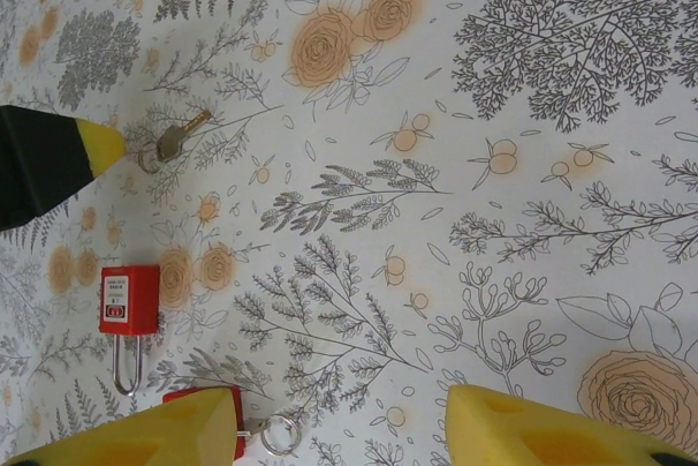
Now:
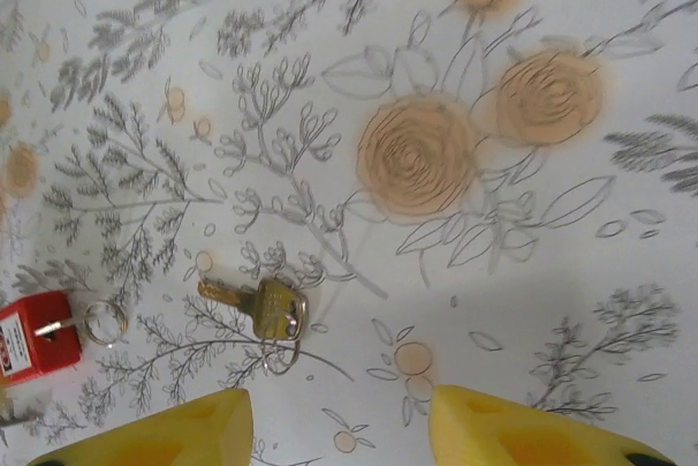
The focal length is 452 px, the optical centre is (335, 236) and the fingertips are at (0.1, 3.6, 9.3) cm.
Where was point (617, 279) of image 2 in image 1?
out of view
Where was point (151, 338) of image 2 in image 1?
[323, 462]
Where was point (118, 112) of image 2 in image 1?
[331, 255]
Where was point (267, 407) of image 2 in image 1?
out of view
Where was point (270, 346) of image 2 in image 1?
out of view
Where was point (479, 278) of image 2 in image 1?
out of view
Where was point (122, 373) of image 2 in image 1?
out of view
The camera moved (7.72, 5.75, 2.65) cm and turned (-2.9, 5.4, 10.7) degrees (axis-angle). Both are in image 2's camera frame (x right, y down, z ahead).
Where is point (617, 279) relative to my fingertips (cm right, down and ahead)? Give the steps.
Match in image 1: out of view, so can't triangulate
Estimated depth ≈ 12.0 cm
Right of the camera = (x − centre x) × depth / focal length = (617 − 335) × 12.0 / 452 = 7.5 cm
Down from the camera = (y − centre y) × depth / focal length = (279 − 236) × 12.0 / 452 = 1.1 cm
Offset = (right, down, depth) − fingertips = (7.5, 1.1, 12.0) − (0.1, 3.6, 9.3) = (7.4, -2.5, 2.7) cm
Between the fingers? no
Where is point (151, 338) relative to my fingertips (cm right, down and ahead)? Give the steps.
Match in image 1: (323, 462)
Lens distortion: small
Without the rotation = (323, 462) rotated by (2.9, -5.4, -10.7) degrees = (321, 437)
Parallax in x = 321 − 151 = 170 px
Pixels from centre = 321 − 335 = -14 px
Depth = (focal length × move right − pixels from centre × move ahead) / parallax = (452 × 7.72 − (-14) × 2.65) / 170 = (3489.44 − (-37.1)) / 170 = 3526.54 / 170 = 20.7 cm
Right of the camera = (x − centre x) × depth / focal length = (151 − 335) × 20.7 / 452 = -8.4 cm
Down from the camera = (y − centre y) × depth / focal length = (338 − 236) × 20.7 / 452 = 4.7 cm
Offset = (right, down, depth) − fingertips = (-8.4, 4.7, 20.7) − (0.1, 3.6, 9.3) = (-8.5, 1.1, 11.4) cm
Between the fingers? no
